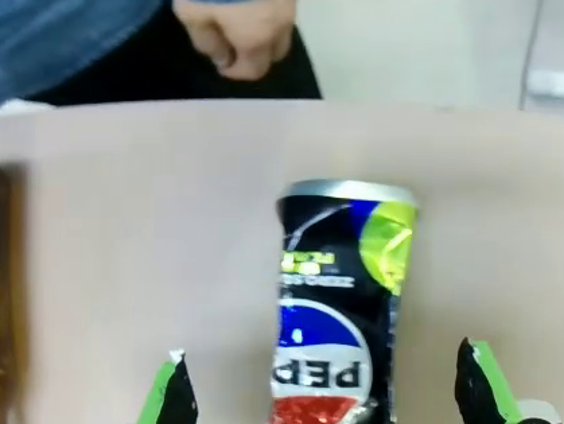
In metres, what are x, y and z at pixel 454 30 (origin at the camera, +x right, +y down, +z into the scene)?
(0.387, -0.420, 1.023)

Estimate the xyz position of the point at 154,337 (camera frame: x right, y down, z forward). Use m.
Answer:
(-0.052, 0.050, 0.188)

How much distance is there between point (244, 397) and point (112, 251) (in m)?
0.079

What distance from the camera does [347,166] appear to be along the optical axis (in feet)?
0.591

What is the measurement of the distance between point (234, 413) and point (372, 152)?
0.114 metres

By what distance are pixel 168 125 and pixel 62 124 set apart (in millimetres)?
51

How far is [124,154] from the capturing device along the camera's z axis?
0.632ft

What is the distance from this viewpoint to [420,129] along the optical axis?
17.8 cm

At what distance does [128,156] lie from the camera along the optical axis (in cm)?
19.2

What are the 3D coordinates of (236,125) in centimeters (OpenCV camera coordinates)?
(-1.8, -3.3, 18.7)

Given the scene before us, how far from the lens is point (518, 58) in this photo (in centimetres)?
97.7

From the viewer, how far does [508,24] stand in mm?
990

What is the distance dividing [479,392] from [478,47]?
1056 mm

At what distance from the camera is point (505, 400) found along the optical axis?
10.2 cm

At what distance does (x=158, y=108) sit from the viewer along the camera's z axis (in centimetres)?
19.2

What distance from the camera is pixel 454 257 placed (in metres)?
0.174
